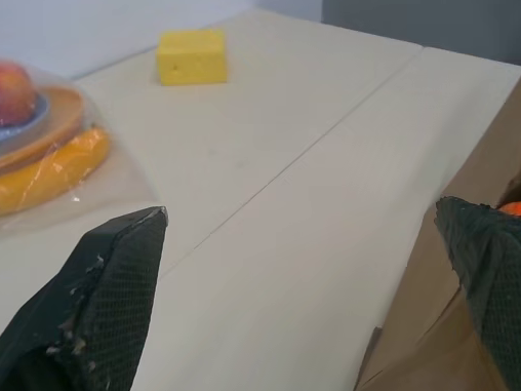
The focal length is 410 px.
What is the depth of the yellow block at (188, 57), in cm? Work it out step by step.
Physical span ≈ 9.6 cm
Opposite edges: (157, 59), (224, 56)
Span in the image = sqrt((224 - 157)^2 + (59 - 56)^2) = 67 px
Depth = focal length * physical span / span in the image = 410 * 9.6 / 67 = 58.7 cm
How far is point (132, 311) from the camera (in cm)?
7.7
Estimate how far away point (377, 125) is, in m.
0.51
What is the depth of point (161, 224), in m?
0.10
